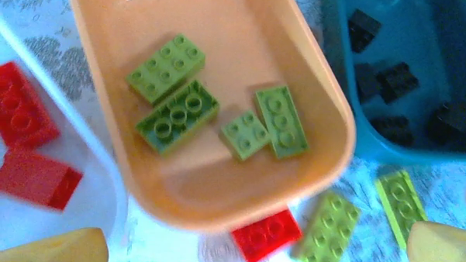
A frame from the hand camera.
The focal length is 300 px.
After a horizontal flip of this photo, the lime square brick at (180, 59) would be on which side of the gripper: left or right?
right
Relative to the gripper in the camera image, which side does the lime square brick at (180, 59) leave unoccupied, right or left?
right
